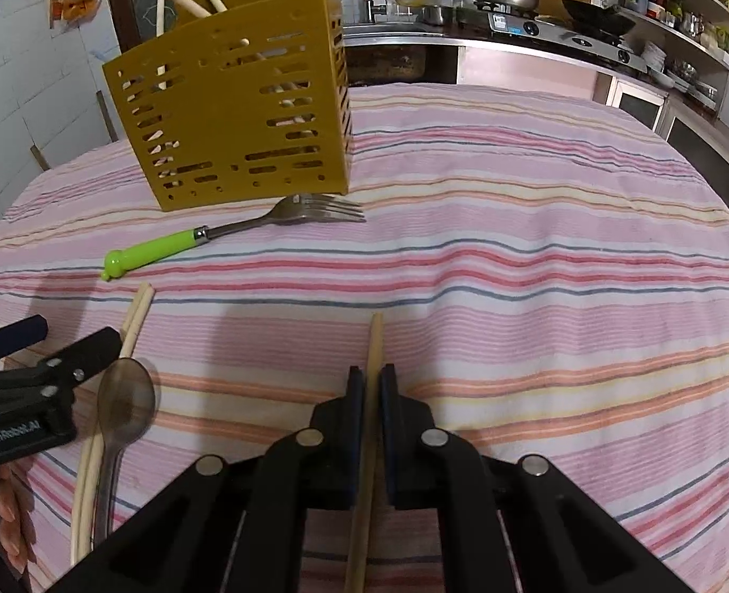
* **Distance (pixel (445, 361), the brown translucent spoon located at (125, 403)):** 14.1 cm.
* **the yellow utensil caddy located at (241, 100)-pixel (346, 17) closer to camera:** The yellow utensil caddy located at (241, 100).
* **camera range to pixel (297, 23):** 11.9 cm.
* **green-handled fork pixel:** (161, 248)
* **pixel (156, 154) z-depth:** 17.6 cm.
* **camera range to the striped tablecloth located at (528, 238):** 16.1 cm.
